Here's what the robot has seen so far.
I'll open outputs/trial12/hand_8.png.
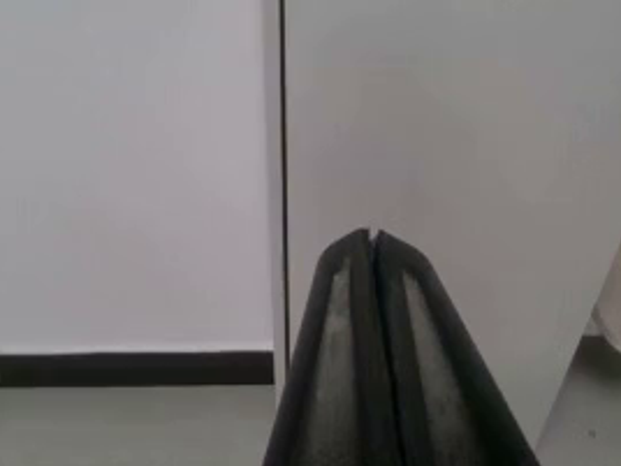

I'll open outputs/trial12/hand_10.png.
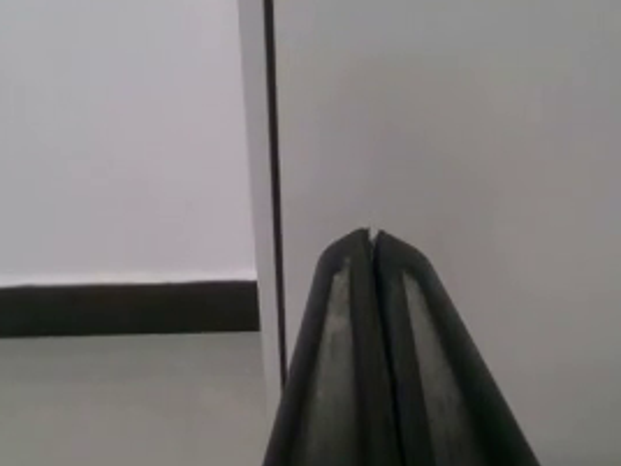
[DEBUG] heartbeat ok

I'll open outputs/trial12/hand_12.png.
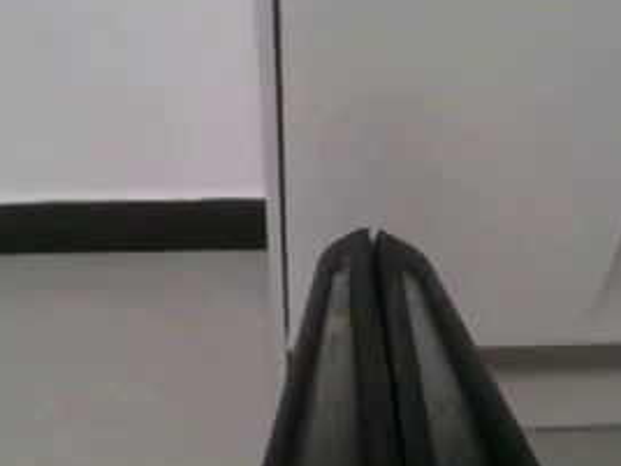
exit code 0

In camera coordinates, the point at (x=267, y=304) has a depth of 35 inches.
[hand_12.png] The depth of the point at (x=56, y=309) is 35 inches.
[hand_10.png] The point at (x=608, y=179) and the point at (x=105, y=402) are 23 inches apart.
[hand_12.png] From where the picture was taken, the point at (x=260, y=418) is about 31 inches away.
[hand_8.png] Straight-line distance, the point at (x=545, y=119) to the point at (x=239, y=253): 22 inches.
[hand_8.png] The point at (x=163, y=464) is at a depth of 42 inches.
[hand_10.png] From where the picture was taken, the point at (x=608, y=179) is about 14 inches away.
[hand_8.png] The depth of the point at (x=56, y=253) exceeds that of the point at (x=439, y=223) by 16 inches.
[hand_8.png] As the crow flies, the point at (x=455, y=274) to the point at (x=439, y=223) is 2 inches.
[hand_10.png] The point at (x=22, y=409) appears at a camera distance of 30 inches.
